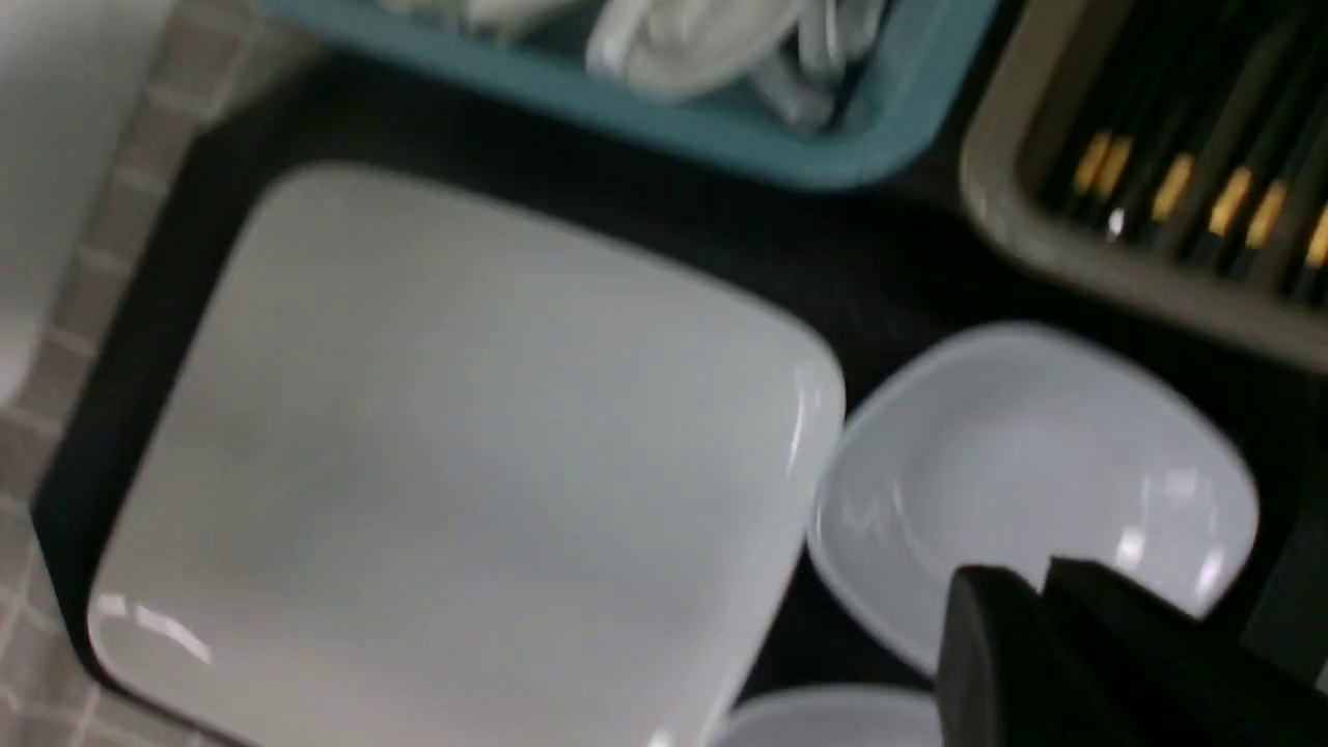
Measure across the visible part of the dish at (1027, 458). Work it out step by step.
Real size ~ 13.5 cm
Opposite edges: (808, 533), (1229, 442)
Apparent size = sqrt((1229 - 808)**2 + (533 - 442)**2) = 431 px
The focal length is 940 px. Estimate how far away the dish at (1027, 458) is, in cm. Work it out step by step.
Distance from the camera = focal length * real size / apparent size = 940 * 13.5 / 431 = 29.4 cm
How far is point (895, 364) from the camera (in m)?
0.330
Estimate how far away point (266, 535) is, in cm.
35.8
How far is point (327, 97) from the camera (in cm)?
35.8
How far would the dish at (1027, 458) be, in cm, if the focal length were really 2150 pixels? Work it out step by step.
Distance from the camera = focal length * real size / apparent size = 2150 * 13.5 / 431 = 67.3 cm
